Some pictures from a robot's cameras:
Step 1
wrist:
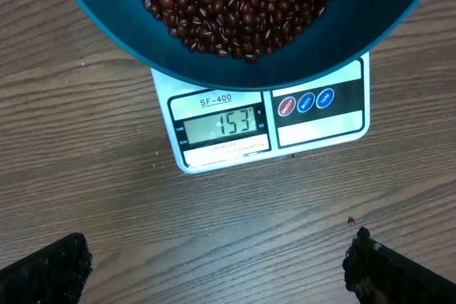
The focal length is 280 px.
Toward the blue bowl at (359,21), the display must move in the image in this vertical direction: up.
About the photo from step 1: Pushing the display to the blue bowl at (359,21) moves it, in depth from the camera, closer
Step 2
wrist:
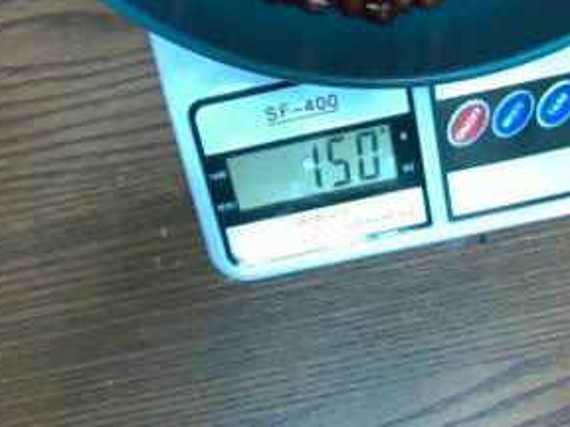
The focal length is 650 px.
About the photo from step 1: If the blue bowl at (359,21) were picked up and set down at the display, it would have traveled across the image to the left.
